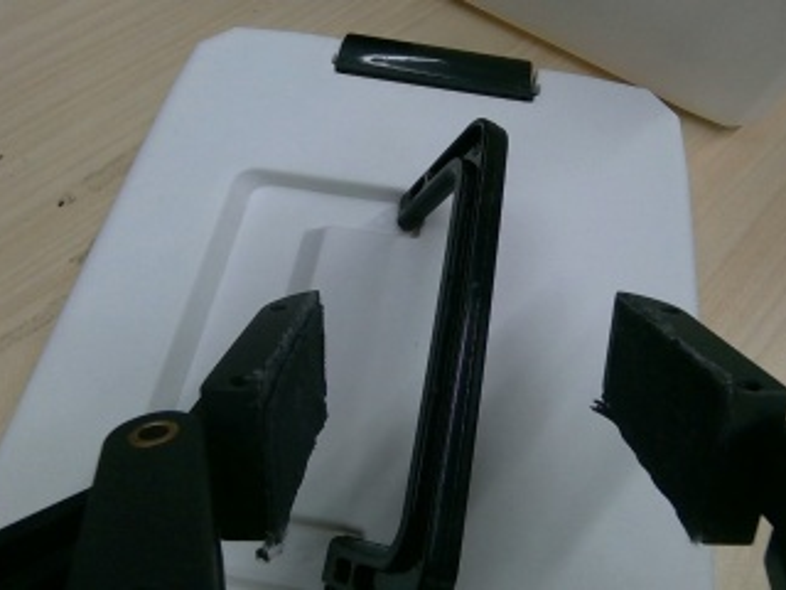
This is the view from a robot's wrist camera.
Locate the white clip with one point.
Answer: no white clip in view
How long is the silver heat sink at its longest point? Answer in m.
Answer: no silver heat sink in view
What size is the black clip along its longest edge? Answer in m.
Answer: 0.069
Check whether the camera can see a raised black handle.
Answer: yes
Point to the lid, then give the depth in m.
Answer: (600,222), 0.166 meters
